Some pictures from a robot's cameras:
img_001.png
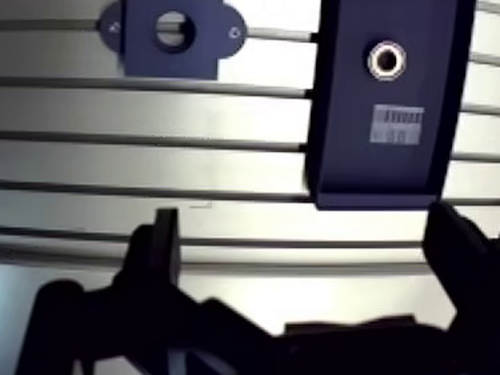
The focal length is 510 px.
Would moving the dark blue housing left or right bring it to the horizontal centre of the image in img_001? right
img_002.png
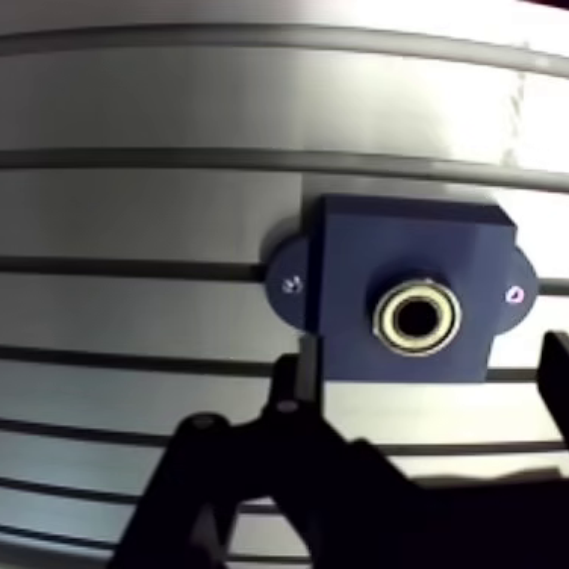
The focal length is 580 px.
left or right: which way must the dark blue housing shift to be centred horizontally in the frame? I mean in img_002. left
